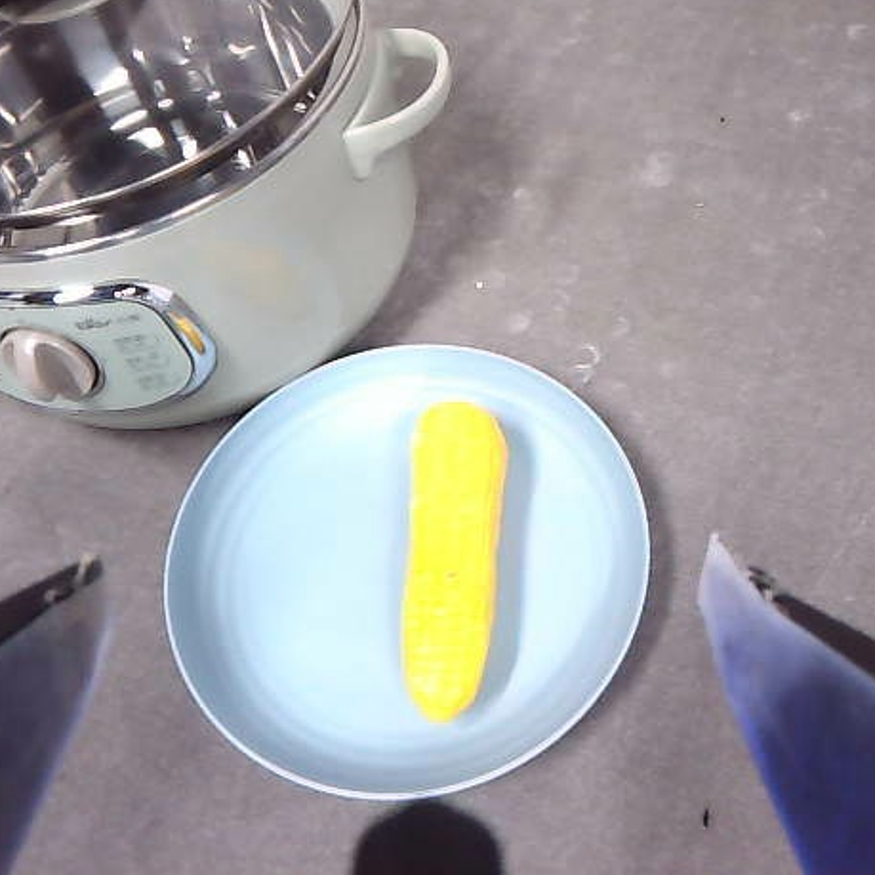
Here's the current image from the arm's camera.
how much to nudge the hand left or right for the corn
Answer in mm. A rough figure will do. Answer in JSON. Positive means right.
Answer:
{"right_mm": 17}
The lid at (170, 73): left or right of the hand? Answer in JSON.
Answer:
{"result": "left"}
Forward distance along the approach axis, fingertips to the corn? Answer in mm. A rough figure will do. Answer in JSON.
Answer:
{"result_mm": 172}
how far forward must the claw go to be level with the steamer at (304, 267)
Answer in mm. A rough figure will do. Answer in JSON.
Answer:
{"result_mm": 252}
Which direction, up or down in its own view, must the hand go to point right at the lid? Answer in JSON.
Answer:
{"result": "up"}
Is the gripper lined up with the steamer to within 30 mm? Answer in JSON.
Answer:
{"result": false}
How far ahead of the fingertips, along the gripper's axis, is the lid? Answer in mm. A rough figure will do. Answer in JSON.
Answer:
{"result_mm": 409}
